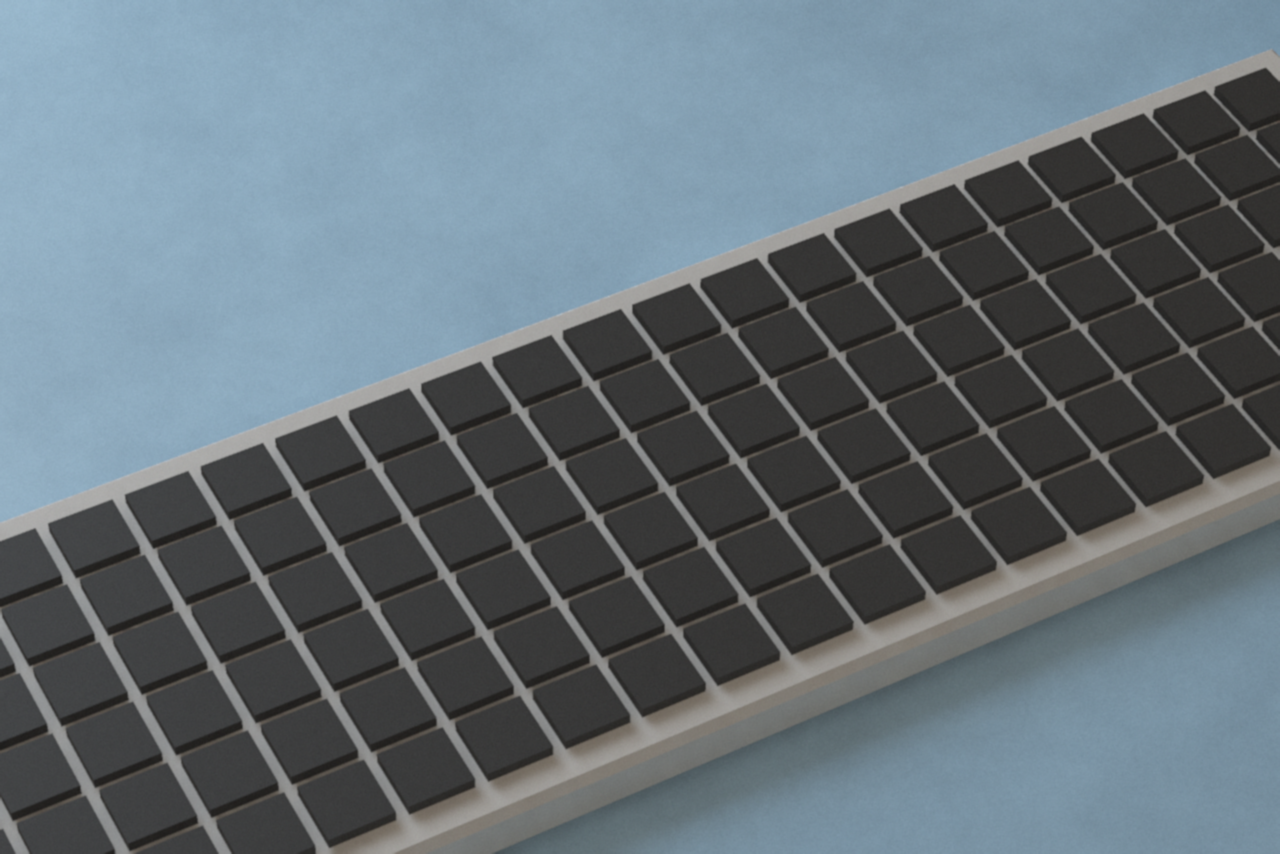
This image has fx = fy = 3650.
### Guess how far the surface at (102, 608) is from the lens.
32.3 inches

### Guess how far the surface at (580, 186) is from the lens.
37.0 inches

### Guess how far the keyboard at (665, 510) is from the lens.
33.2 inches

